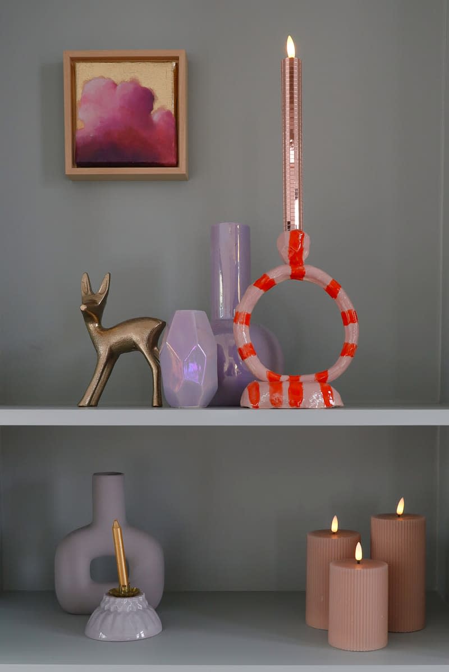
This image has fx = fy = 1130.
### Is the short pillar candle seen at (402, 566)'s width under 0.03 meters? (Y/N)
N

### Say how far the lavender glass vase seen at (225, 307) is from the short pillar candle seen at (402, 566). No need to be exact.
The estimated distance from the short pillar candle seen at (402, 566) to the lavender glass vase seen at (225, 307) is 0.4 meters.

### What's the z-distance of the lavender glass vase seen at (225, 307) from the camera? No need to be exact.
Measured from the camera, the lavender glass vase seen at (225, 307) is 1.6 meters away.

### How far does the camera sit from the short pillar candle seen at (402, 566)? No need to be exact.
The range from the camera to the short pillar candle seen at (402, 566) is 1.5 meters.

